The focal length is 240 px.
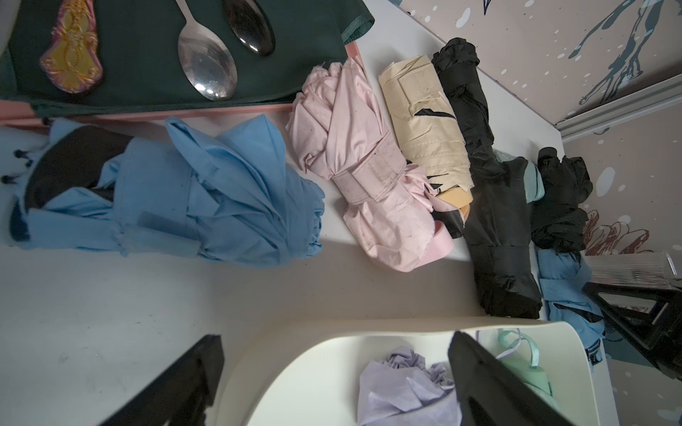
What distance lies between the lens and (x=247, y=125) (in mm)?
130

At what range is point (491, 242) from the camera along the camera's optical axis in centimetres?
27.8

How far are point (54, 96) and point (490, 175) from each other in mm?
386

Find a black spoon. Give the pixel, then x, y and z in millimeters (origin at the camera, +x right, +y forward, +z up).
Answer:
(249, 27), at (-74, 204, 145)

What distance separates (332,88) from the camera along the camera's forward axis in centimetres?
17.4

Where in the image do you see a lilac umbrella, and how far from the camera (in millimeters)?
[401,391], 169 millimeters

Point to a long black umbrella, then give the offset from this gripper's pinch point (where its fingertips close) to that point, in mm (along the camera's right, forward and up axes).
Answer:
[494, 206], offset (186, 187, 53)

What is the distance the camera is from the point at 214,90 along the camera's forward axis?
0.18 metres

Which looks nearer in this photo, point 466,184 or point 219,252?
point 219,252

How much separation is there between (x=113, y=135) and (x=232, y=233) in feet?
0.26

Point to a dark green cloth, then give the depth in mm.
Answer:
[147,74], 162 mm

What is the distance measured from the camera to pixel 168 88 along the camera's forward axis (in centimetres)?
16.7

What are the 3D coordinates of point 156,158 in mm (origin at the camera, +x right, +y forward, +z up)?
(-95, 125, 25)

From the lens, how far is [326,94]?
0.17 meters

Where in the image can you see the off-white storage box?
[317,354]

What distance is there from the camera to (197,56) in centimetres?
17.7

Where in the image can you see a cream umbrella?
(424, 122)

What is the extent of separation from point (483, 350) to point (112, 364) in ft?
0.61

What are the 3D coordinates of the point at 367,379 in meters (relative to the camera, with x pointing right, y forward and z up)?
(0.024, 0.187, -0.125)

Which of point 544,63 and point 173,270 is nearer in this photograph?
point 173,270

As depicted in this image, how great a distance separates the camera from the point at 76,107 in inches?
5.35
